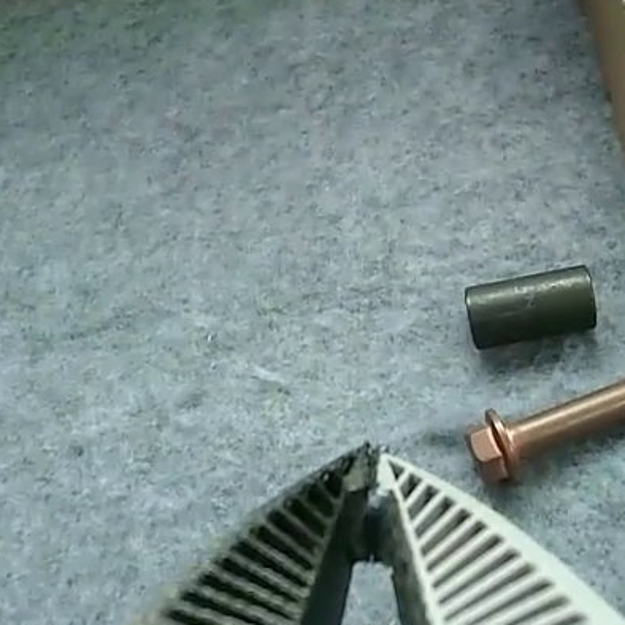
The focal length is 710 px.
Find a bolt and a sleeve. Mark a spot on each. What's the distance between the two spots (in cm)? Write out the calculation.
Bolt: pixel (611, 406), depth ≈ 18.4 cm
Sleeve: pixel (530, 306), depth ≈ 19.4 cm
Difference across the image ≈ 3.3 cm
Depth difference = 19.4 - 18.4 = 1.0 cm
Distance = √(difference across the image² + depth difference²) = √(3.3² + 1.0²) = 3.4 cm
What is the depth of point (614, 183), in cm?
22.4
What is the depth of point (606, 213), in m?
0.219
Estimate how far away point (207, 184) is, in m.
0.259
